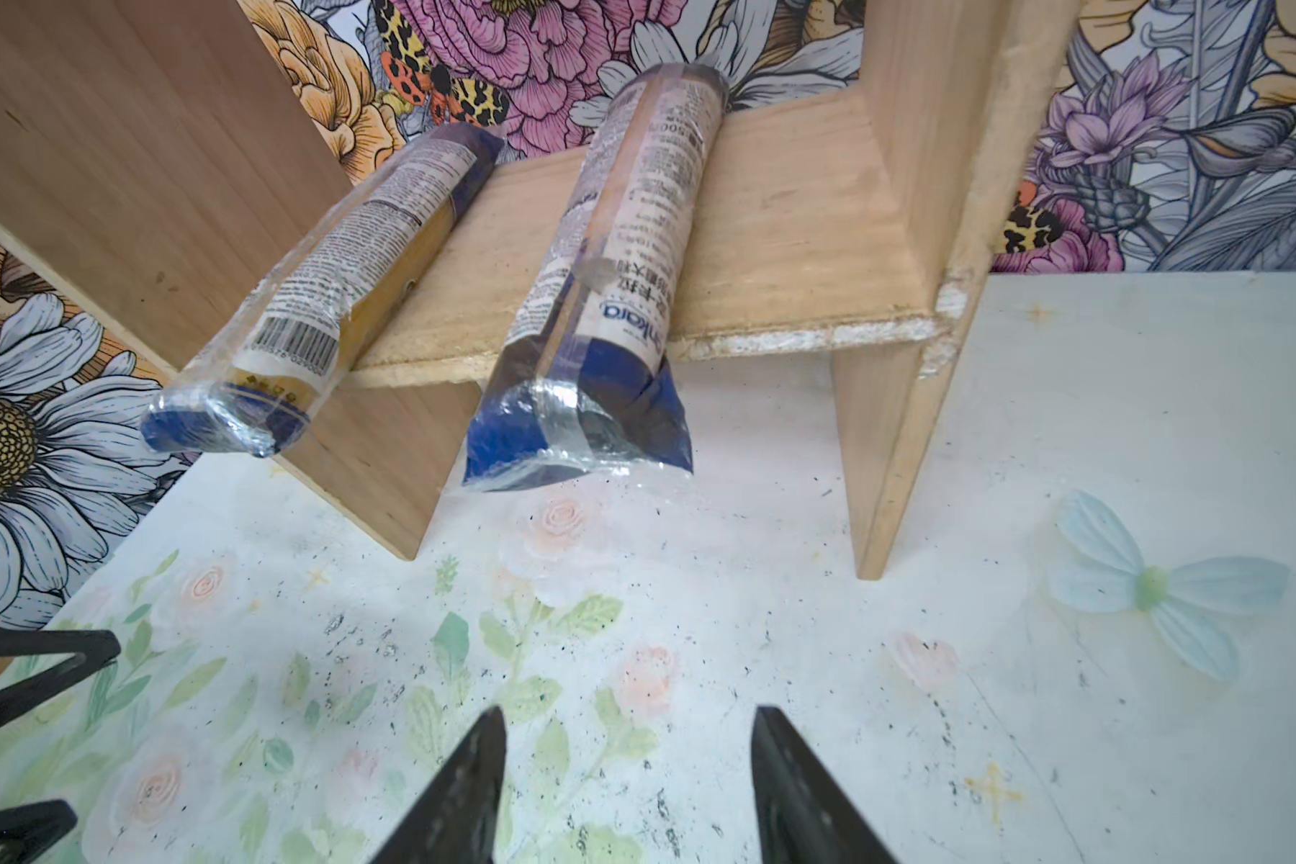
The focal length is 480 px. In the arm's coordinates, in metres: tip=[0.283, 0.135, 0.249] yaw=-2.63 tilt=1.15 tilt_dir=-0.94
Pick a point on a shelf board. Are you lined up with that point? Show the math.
Shelf board: pixel (803, 274)
Spot straight below the gripper: (729, 818)
Gap right in the image ≈ 0.069 m
Gap up in the image ≈ 0.161 m
Image right, in the arm's axes = (cos(yaw), sin(yaw)) = (cos(-2.63), sin(-2.63)) = (-0.872, -0.490)
Image up, in the arm's axes = (-sin(yaw), cos(yaw)) = (0.490, -0.872)
Move = gap right × image right + gap up × image up = 0.069 × (-0.872, -0.490) + 0.161 × (0.490, -0.872) = (0.019, -0.174) m
Goal = tip + move = (0.283, 0.135) + (0.019, -0.174) = (0.302, -0.039) m
Distance to move = √(0.019² + (-0.174)²) = 0.175 m
Lined up (within 0.02 m)? 0.175 ≥ 0.02, so no
